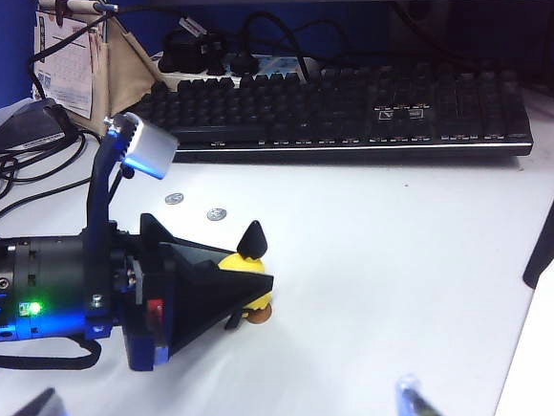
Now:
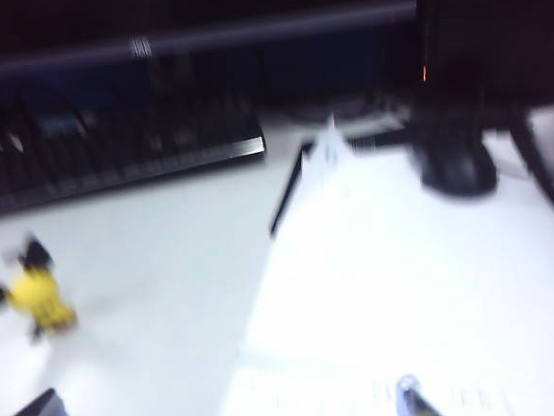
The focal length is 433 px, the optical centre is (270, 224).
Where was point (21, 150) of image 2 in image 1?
[237, 86]
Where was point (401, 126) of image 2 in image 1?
out of view
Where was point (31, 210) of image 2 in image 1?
[237, 156]
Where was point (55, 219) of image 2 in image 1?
[259, 173]
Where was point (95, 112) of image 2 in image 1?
[316, 54]
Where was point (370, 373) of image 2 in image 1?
out of view
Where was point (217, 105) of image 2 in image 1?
[471, 73]
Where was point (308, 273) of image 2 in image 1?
out of view
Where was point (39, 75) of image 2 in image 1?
[271, 4]
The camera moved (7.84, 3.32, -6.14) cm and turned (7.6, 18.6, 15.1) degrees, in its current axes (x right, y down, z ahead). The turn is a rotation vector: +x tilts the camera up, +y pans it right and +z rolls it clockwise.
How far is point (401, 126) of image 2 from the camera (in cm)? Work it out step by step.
In image 1: out of view, so can't triangulate
Depth ~ 52.2 cm
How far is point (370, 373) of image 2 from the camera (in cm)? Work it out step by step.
In image 1: out of view, so can't triangulate
Depth ~ 26.5 cm
